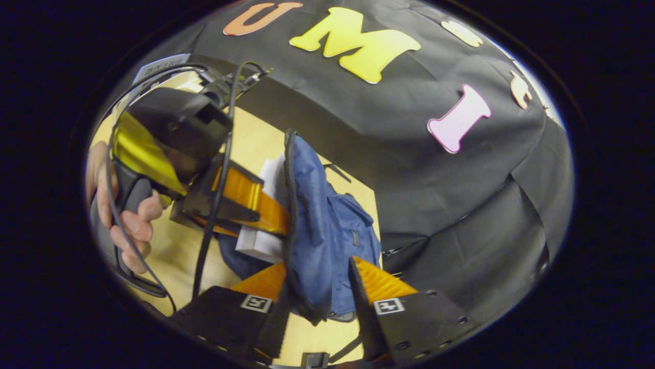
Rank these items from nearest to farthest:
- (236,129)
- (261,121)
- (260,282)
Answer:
(260,282) < (236,129) < (261,121)

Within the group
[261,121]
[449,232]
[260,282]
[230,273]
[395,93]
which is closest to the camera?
[260,282]

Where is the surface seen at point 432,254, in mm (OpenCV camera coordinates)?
(548, 312, 690)

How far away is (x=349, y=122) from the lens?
0.51 metres

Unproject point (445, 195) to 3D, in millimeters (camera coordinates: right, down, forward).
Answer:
(527, -28, 599)

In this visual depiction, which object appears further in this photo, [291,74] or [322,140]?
[322,140]

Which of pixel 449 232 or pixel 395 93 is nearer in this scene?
pixel 395 93

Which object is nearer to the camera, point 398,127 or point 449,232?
point 398,127

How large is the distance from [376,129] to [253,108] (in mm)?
476

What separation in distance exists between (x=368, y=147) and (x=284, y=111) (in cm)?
34.1

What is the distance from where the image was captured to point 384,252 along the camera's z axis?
96.1cm

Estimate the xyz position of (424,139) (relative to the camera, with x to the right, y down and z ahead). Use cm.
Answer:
(34.5, -23.9, 47.8)

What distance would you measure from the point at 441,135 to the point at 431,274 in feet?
2.29

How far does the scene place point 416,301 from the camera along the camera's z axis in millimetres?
61

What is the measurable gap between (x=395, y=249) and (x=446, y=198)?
47.9 centimetres

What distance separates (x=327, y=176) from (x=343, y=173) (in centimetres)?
10.3

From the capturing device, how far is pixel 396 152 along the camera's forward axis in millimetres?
549

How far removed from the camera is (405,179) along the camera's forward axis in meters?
0.63

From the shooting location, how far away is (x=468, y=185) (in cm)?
52.4

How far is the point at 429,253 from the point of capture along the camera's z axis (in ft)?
2.34

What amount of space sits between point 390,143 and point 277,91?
0.45m

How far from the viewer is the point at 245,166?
41.4 cm

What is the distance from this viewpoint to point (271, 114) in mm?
541
